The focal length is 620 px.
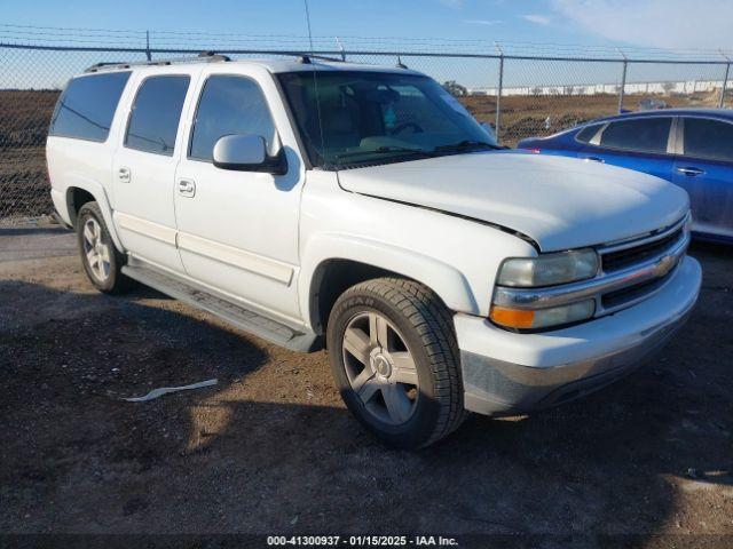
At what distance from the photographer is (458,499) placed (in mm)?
2805

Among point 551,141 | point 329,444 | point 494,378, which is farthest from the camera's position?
point 551,141

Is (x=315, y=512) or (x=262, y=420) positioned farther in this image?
(x=262, y=420)

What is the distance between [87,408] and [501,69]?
9.67 metres

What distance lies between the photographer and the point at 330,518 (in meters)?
2.69

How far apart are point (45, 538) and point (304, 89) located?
8.55 feet

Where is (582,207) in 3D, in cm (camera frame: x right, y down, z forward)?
(95, -30, 274)

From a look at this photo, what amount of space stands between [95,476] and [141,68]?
318cm

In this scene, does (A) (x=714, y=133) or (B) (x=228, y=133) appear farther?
(A) (x=714, y=133)

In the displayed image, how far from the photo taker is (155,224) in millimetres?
4418

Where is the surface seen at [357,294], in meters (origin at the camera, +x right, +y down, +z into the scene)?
(-0.04, 0.10, 3.03)

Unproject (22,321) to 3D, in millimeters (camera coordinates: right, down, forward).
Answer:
(-2761, 381, 4965)

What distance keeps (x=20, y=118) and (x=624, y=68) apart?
20.8 meters

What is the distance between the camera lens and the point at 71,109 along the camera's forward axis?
5594mm

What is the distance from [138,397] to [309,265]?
145 centimetres

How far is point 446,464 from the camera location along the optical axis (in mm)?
3059

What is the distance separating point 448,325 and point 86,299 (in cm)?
398

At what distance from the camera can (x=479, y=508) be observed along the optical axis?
9.00ft

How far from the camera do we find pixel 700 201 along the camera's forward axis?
6301mm

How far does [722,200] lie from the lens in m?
6.14

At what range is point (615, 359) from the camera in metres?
2.65

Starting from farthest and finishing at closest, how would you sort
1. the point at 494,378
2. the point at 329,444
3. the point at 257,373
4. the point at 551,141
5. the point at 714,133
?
the point at 551,141
the point at 714,133
the point at 257,373
the point at 329,444
the point at 494,378

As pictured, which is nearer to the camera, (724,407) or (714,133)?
(724,407)
